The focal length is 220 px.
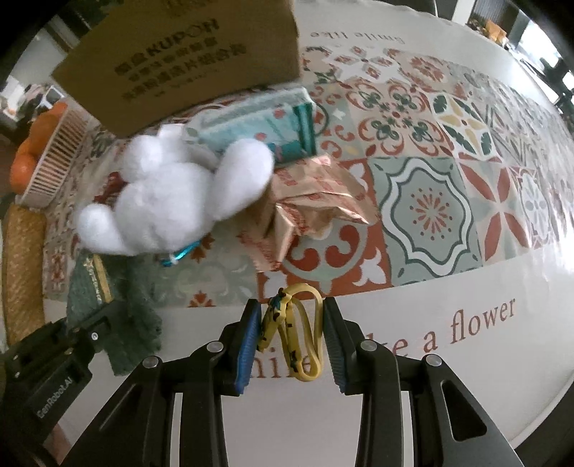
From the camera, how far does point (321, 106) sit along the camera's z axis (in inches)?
6.76

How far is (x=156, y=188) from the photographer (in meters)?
0.112

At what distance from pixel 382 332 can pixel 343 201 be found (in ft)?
0.304

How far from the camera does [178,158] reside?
5.06 inches

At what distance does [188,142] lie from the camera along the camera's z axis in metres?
0.131

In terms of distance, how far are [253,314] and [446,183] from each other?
0.179 metres

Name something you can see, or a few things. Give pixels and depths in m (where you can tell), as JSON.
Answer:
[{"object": "crumpled gold wrapper", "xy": [309, 205], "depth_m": 0.121}, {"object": "yellow hair band", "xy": [294, 334]}, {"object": "tissue pack", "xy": [266, 122], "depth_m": 0.119}]

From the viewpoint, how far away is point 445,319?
0.431 ft

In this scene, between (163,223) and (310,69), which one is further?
(310,69)

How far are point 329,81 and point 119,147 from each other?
0.865 ft

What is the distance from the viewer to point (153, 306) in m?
0.158

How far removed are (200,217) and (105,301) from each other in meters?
0.110

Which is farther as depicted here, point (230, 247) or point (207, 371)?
point (230, 247)

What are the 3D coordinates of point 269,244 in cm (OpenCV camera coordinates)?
(-1.2, -0.2, 13.0)

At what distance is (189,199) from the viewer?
119 millimetres

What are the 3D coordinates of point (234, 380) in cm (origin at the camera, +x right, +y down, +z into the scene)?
(-1.9, 4.5, 6.4)

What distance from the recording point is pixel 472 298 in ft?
0.427

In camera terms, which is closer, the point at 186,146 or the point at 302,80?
the point at 186,146
